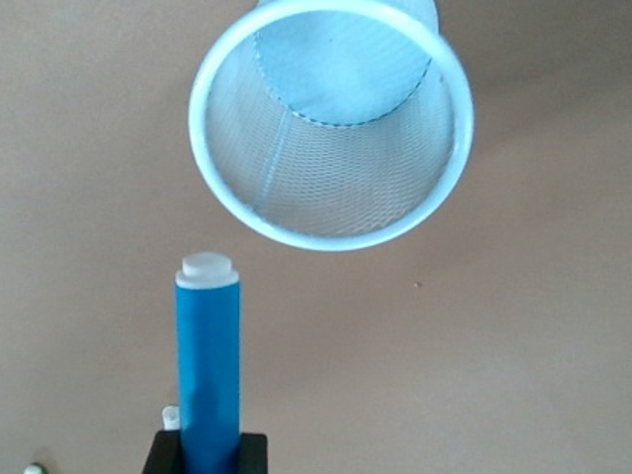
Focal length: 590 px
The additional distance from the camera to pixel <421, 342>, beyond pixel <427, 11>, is 150 mm.
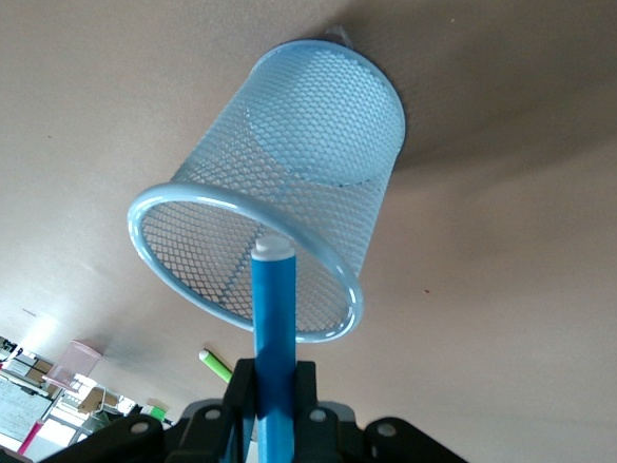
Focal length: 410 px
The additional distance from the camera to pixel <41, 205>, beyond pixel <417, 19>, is 253 mm.
